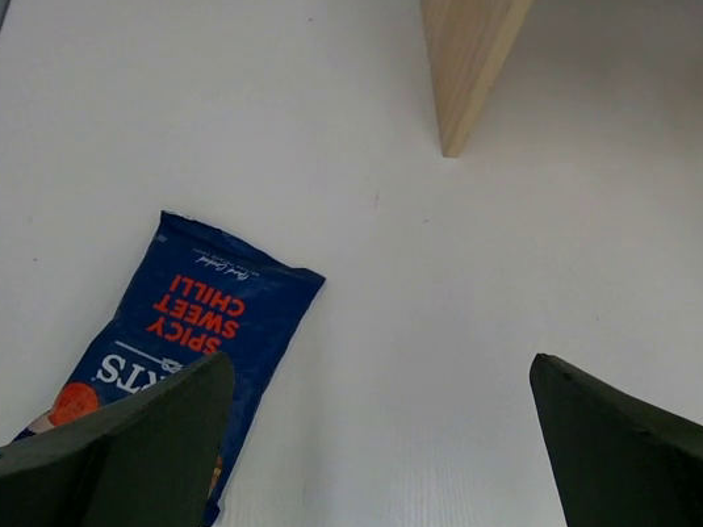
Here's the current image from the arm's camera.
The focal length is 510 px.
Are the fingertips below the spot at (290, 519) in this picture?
no
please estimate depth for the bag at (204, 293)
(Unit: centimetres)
roughly 37.0 centimeters
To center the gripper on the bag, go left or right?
left
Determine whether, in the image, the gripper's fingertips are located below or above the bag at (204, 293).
below
